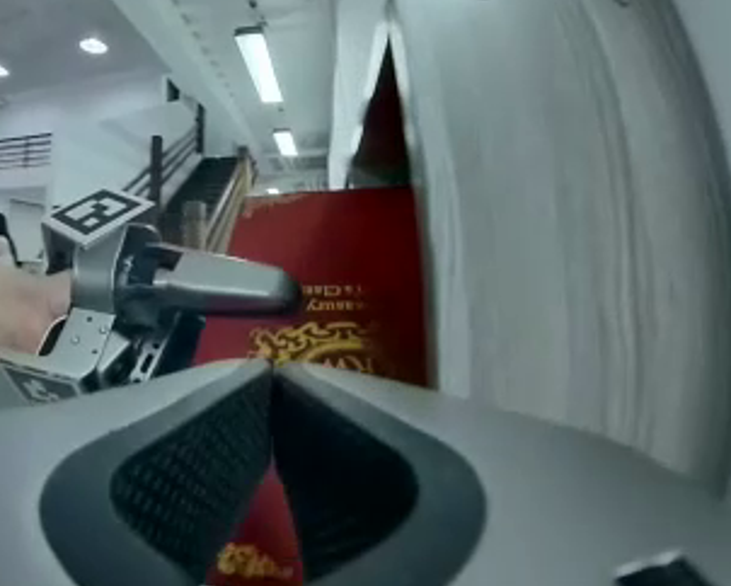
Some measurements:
The camera sees pixel x=83, y=115 at a depth of 214 inches.
Going straight from pixel x=603, y=76 to pixel x=538, y=267 covers 3 inches.
The distance between the lens and pixel x=538, y=267 is 4 inches.
